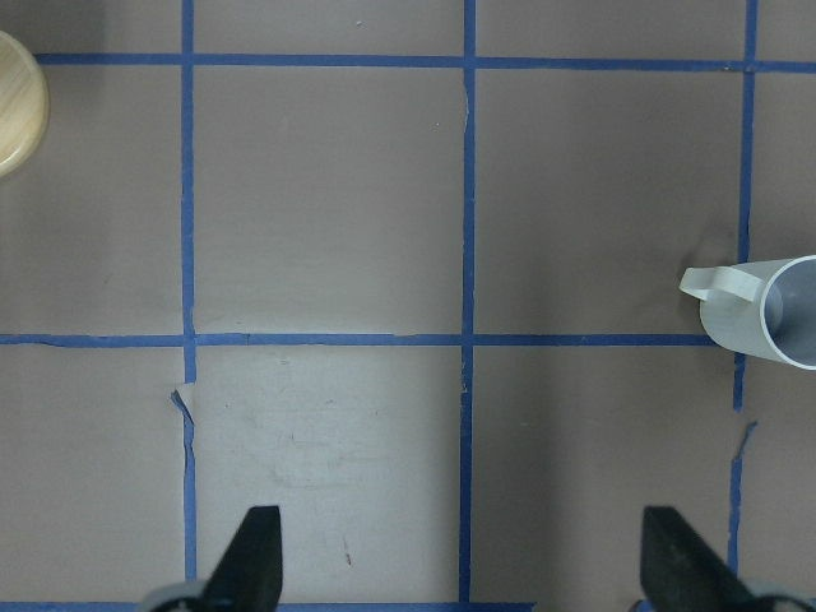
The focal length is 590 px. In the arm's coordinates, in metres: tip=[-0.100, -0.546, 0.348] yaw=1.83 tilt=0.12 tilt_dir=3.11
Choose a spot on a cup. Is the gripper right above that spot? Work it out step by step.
Cup: at (757, 306)
Going straight down, the gripper lands at: (415, 375)
Error right in the image: about 0.243 m
Error up in the image: about 0.054 m
Image right, in the arm's axes = (cos(yaw), sin(yaw)) = (cos(1.83), sin(1.83)) = (-0.256, 0.967)
Image up, in the arm's axes = (-sin(yaw), cos(yaw)) = (-0.967, -0.256)
Move = error right * image right + error up * image up = 0.243 * (-0.256, 0.967) + 0.054 * (-0.967, -0.256) = (-0.114, 0.221) m
Goal = tip + move = (-0.100, -0.546) + (-0.114, 0.221) = (-0.214, -0.325) m
Distance to move = sqrt((-0.114)^2 + 0.221^2) = 0.249 m
Lined up (within 0.02 m)? 0.249 >= 0.02, so no
